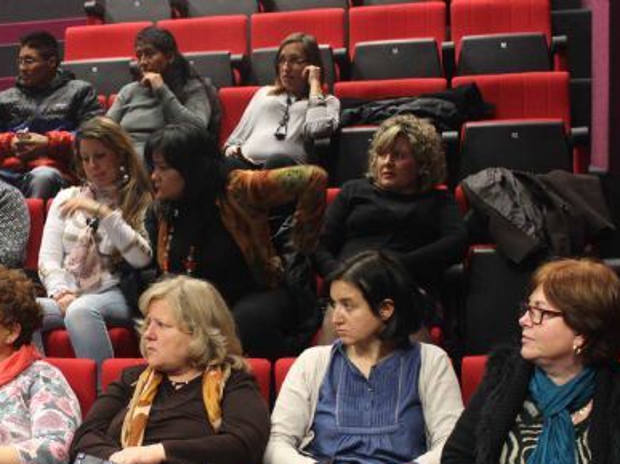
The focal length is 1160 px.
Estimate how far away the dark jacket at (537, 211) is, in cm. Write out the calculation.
Edges: (470, 216), (612, 216)
True size ≈ 33.0 cm
Size in the image = 612 − 470 = 142 px
Distance from the camera = focal length × true size / size in the image = 1160 × 33.0 / 142 = 269.6 cm
